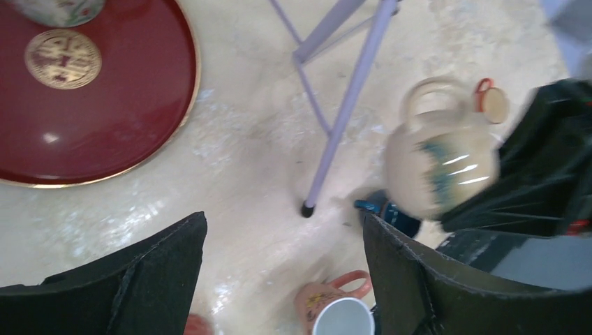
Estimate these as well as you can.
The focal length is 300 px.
What's the sideways correction so the jaws line up with the red plate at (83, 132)? Use a full sentence. The off-center distance of the red plate from the gripper centerline is 0.250 m to the left.
Does the TCP fall short of the painted mug at (75, 15) after 0.2 m along its heading? True or false? true
If the gripper were to line up with the painted mug at (75, 15), would it shift left or right? Use a full sentence. The side of the gripper that the painted mug at (75, 15) is on is the left.
